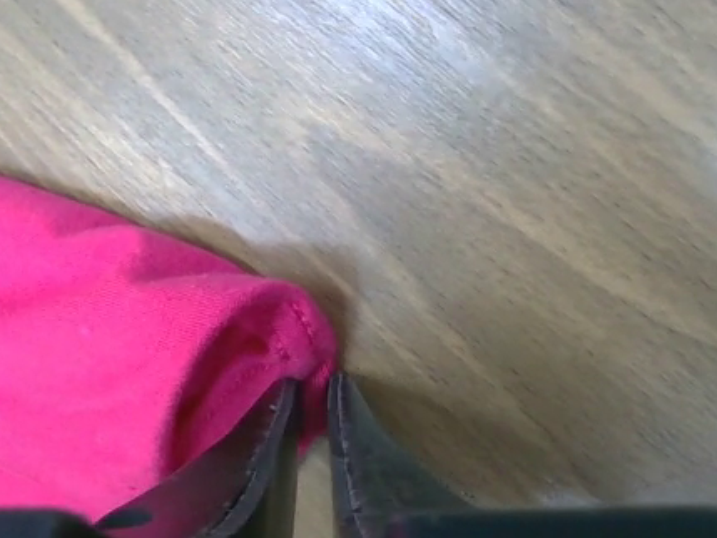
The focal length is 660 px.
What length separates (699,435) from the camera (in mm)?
128

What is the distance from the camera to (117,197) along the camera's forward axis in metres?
0.161

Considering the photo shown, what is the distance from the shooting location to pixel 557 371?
0.441 feet

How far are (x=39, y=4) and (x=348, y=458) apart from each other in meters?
0.134

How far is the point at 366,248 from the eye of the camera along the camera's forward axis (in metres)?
0.143

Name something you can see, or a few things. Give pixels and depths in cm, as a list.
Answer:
- pink shirt [15, 350]: 16.0 cm

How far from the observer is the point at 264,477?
0.089m

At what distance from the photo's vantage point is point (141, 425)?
15.4 centimetres

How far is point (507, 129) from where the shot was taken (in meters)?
0.129

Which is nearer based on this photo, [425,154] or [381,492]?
[381,492]

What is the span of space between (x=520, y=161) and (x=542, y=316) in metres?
0.031

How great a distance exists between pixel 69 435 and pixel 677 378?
0.466 ft

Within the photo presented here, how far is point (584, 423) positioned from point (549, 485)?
0.016m

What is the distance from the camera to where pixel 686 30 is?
117 millimetres

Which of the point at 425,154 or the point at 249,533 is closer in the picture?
the point at 249,533

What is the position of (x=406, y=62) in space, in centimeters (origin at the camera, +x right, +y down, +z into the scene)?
(0.9, -4.1, 13.3)

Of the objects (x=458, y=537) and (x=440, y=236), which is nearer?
(x=458, y=537)

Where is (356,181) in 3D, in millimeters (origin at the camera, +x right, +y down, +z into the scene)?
(0, -18, 141)
